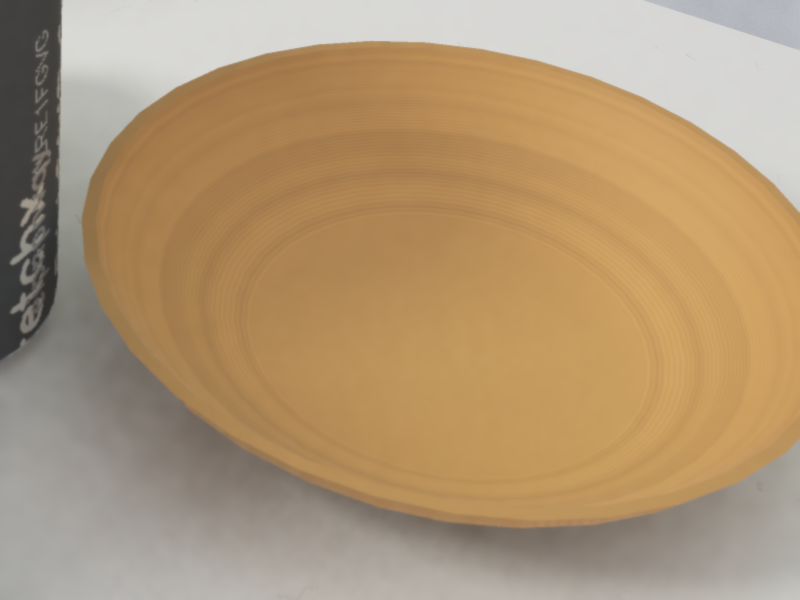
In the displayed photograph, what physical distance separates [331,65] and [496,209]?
0.181 feet

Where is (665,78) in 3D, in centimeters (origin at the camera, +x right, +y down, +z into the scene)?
(7.9, -6.6, 48.7)

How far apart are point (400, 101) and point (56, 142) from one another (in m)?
0.110

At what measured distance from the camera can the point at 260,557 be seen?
31.8cm

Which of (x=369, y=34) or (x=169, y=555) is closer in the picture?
(x=169, y=555)

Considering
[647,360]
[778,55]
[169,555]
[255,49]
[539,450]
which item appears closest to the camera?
[169,555]

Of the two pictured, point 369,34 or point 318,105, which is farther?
point 369,34

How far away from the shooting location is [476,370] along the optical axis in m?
0.364

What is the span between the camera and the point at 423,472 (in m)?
0.336

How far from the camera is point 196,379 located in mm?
331

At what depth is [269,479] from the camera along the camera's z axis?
33.4 centimetres

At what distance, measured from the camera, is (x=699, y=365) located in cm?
36.9

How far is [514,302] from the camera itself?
38.5 centimetres

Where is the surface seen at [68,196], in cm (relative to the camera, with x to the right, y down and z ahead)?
(-8.1, -2.5, 39.9)

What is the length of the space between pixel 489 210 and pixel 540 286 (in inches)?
1.14

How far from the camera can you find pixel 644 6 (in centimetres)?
52.1

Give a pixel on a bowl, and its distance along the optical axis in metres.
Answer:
(454,282), 0.388 metres

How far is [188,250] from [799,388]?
138 millimetres
